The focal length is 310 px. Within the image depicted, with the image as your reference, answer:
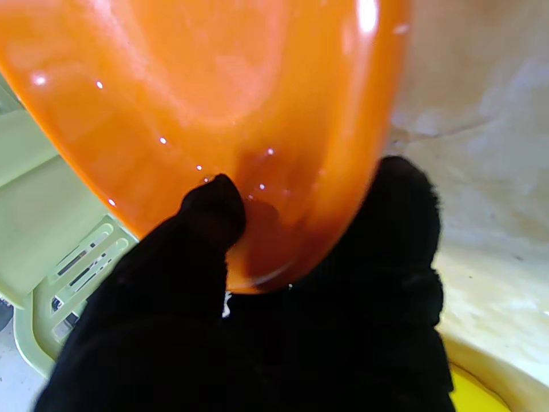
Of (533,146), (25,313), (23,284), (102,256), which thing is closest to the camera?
(533,146)

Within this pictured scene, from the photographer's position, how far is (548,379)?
14.2 cm

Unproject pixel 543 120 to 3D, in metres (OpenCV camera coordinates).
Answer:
(0.066, -0.021, 0.079)

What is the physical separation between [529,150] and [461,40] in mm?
34

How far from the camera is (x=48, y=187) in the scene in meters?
0.227

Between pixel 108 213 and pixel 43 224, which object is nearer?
pixel 43 224

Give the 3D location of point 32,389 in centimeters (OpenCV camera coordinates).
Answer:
(-39.4, 30.0, 48.1)

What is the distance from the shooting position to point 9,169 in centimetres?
21.7

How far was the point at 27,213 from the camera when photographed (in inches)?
8.44

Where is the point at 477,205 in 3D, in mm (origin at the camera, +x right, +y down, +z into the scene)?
(68, 0, 106)

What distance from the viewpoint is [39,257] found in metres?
0.218

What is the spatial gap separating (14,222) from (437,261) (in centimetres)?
26.1

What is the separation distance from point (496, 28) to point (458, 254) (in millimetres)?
84

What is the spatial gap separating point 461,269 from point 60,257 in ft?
0.888

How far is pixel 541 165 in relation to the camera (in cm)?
8.5

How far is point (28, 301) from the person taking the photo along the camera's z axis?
9.49 inches

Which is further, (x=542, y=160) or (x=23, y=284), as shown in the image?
(x=23, y=284)

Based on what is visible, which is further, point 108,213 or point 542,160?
point 108,213

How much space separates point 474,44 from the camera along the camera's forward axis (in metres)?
0.077

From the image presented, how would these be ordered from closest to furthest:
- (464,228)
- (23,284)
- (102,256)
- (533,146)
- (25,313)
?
(533,146), (464,228), (23,284), (25,313), (102,256)

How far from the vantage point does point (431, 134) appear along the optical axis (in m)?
0.101

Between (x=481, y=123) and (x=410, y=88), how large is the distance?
2.2cm

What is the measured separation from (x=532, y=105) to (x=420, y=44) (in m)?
0.031
